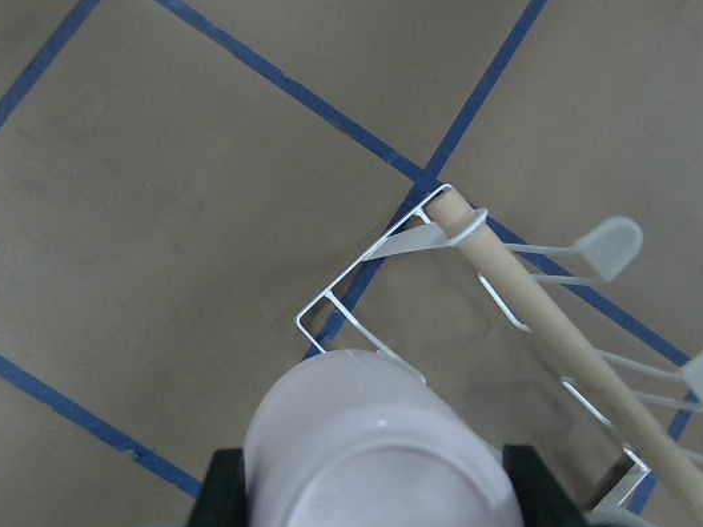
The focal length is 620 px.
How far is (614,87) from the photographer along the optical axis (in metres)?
0.429

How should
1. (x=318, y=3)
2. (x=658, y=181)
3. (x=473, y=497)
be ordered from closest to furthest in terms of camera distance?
1. (x=473, y=497)
2. (x=318, y=3)
3. (x=658, y=181)

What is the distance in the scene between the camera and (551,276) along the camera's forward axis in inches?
16.23

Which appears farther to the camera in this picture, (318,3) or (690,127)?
(690,127)

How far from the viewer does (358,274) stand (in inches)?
15.44

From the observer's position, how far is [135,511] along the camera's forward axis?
36.3 centimetres

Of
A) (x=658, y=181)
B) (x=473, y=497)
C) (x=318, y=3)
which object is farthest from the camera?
(x=658, y=181)

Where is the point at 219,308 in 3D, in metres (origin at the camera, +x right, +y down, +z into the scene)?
(-0.081, 0.027, 0.376)

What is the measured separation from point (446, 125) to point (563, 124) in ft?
0.271

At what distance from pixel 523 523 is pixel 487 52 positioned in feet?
1.129

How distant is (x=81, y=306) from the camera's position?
36.3cm

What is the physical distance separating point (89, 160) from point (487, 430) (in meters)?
0.301

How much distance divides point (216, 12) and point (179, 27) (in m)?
0.025

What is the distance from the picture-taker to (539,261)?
0.412m

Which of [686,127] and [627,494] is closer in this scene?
[627,494]

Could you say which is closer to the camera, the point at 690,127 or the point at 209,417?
the point at 209,417

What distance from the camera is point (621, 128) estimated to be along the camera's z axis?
42.8 centimetres

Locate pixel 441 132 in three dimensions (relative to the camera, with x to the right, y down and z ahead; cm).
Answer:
(5.9, -8.7, 40.6)

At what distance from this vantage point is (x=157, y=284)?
0.371 meters

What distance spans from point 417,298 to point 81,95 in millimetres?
244

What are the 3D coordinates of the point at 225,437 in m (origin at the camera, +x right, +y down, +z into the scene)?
(-0.076, 0.105, 0.373)

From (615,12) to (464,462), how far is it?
39.7 centimetres

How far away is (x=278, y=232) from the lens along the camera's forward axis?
1.263 ft
